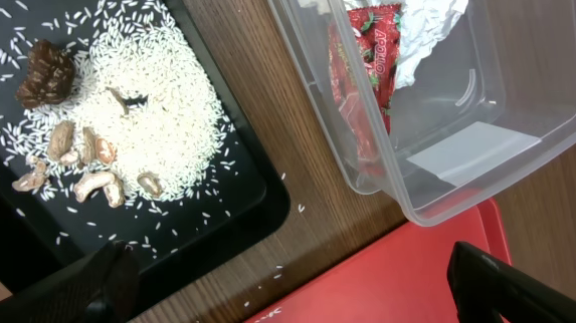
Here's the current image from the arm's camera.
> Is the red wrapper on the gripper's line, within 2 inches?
Nope
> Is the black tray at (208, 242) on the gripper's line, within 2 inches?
Nope
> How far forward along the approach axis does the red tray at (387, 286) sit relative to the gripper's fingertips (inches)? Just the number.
6.8
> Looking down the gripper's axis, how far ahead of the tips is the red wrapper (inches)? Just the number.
7.8
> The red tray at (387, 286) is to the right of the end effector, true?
Yep
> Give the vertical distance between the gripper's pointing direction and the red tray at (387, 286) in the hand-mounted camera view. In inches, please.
down by 8.5
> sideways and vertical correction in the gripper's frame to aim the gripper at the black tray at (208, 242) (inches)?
left by 2.8, down by 4.8
